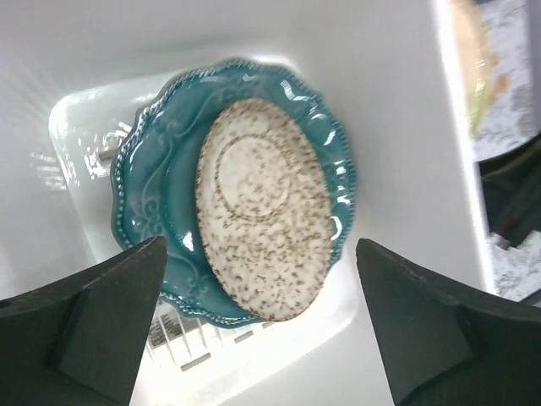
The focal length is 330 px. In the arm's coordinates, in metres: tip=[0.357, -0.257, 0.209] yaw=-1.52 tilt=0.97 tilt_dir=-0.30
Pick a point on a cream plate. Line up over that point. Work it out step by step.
Cream plate: at (264, 202)
Going straight down, the gripper lands at: (203, 232)
Error right in the picture: about 0.050 m
Error up in the picture: about 0.021 m
Picture right, in the arm's axes = (cos(yaw), sin(yaw)) = (cos(-1.52), sin(-1.52)) = (0.051, -0.999)
Picture up, in the arm's axes = (-sin(yaw), cos(yaw)) = (0.999, 0.051)
Move = error right * picture right + error up * picture up = 0.050 * (0.051, -0.999) + 0.021 * (0.999, 0.051) = (0.024, -0.049) m
Goal = tip + move = (0.357, -0.257) + (0.024, -0.049) = (0.381, -0.306) m
Length of the move = sqrt(0.024^2 + (-0.049)^2) = 0.055 m
Lined up before moving (within 0.02 m)? 0.055 >= 0.02, so no
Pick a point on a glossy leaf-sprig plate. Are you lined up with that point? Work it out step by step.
Glossy leaf-sprig plate: at (155, 164)
Going straight down, the gripper lands at: (203, 232)
Error right in the picture: about -0.032 m
Error up in the picture: about 0.047 m
Picture right, in the arm's axes = (cos(yaw), sin(yaw)) = (cos(-1.52), sin(-1.52)) = (0.051, -0.999)
Picture up, in the arm's axes = (-sin(yaw), cos(yaw)) = (0.999, 0.051)
Move = error right * picture right + error up * picture up = -0.032 * (0.051, -0.999) + 0.047 * (0.999, 0.051) = (0.045, 0.034) m
Goal = tip + move = (0.357, -0.257) + (0.045, 0.034) = (0.402, -0.223) m
Length of the move = sqrt(0.045^2 + 0.034^2) = 0.056 m
Lined up (within 0.02 m)? 0.056 >= 0.02, so no
